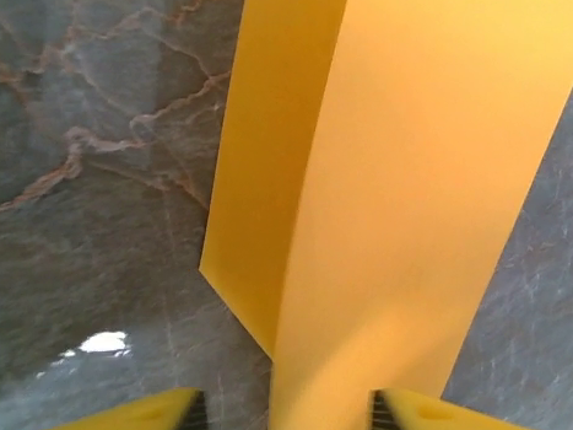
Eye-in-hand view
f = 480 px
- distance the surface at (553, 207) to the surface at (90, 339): 18.0 centimeters
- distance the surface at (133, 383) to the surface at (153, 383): 0.5 centimeters
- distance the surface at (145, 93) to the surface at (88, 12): 1.7 centimeters
